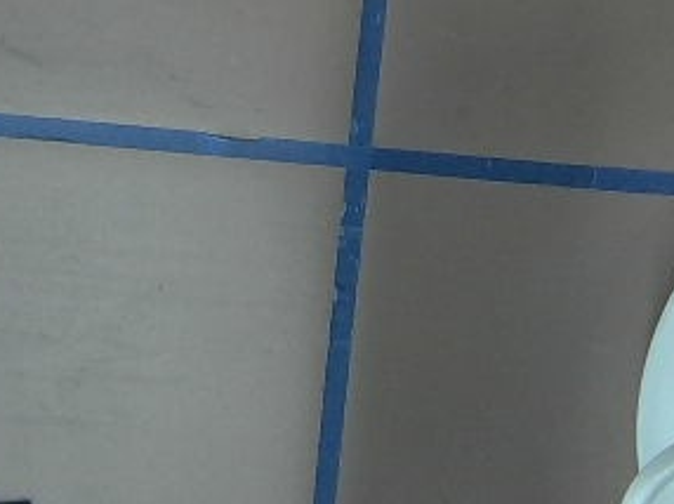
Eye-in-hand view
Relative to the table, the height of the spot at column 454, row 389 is 0.0 centimeters.
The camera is 45.0 centimeters above the table.
